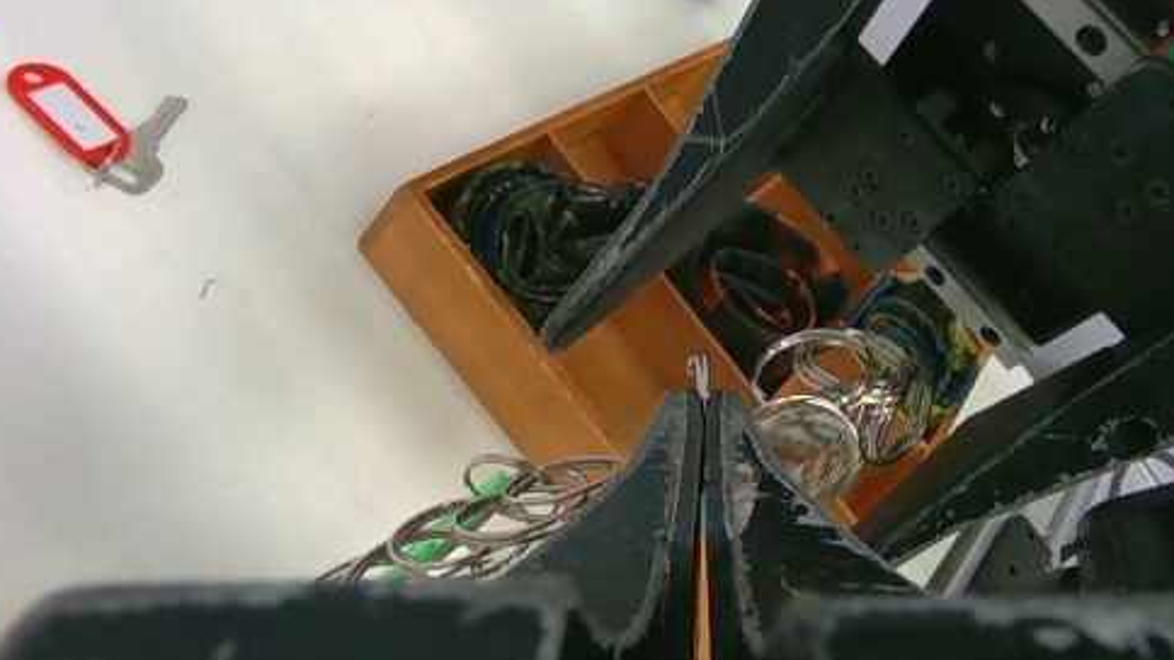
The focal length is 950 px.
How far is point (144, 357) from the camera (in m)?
0.328
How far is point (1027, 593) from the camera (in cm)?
56.5
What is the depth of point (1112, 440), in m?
0.171
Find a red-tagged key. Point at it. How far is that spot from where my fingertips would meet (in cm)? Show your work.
Where the fingertips would meet: pixel (703, 409), depth: about 14.9 cm
Red-tagged key: pixel (42, 88), depth: about 34.9 cm
Forward = object depth - fingertip depth = 34.9 - 14.9 = 20.0 cm
Right of the fingertips: about -24.9 cm
Down from the fingertips: about -9.3 cm
Straight-line distance = sqrt(forward^2 + right^2 + down^2) = sqrt(20.0^2 + (-24.9)^2 + (-9.3)^2) = 33.3 cm
